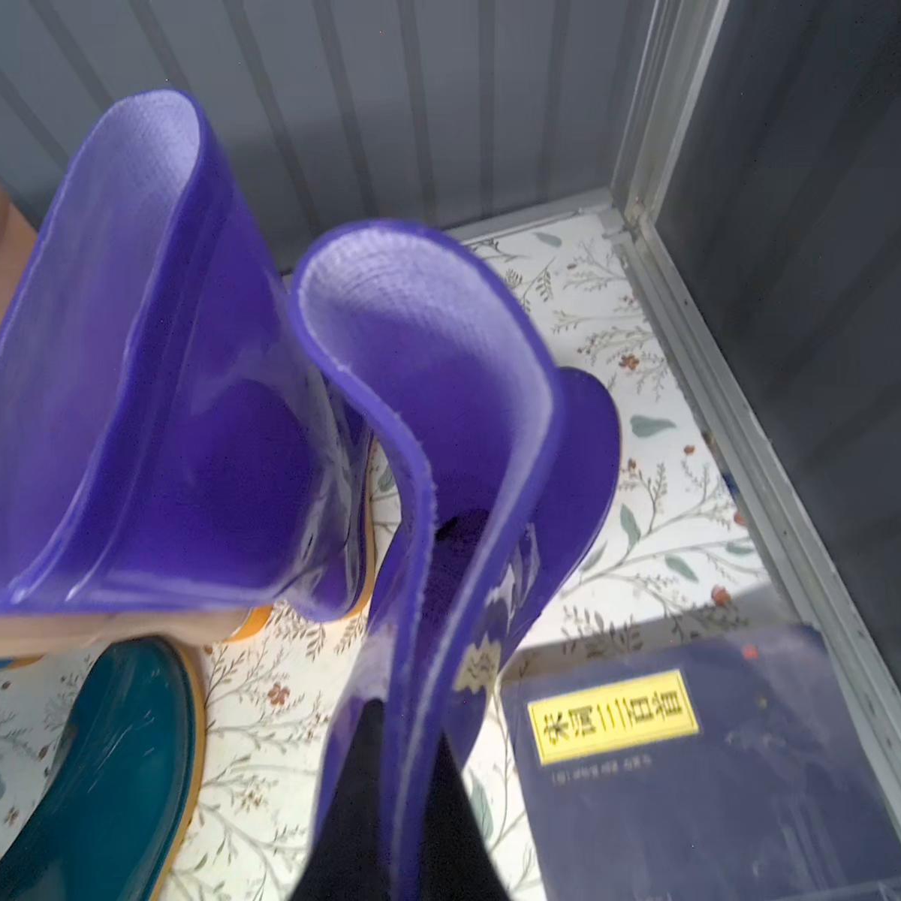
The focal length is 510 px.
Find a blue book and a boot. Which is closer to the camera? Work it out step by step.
Blue book: at (700, 786), depth: about 28.1 cm
Boot: at (160, 477), depth: about 14.1 cm
Depths: 14.1 < 28.1
Closer to the camera: boot
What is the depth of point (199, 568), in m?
0.16
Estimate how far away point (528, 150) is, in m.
0.46
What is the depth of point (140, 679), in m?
0.33
